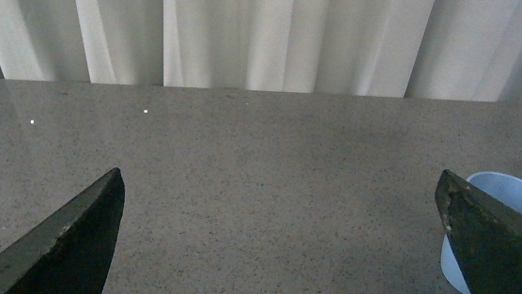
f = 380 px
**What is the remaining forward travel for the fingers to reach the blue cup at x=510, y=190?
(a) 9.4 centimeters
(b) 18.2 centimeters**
(b) 18.2 centimeters

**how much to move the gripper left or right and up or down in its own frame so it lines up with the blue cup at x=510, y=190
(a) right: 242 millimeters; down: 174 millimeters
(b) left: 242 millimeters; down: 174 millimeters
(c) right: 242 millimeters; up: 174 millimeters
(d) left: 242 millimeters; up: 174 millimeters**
(a) right: 242 millimeters; down: 174 millimeters

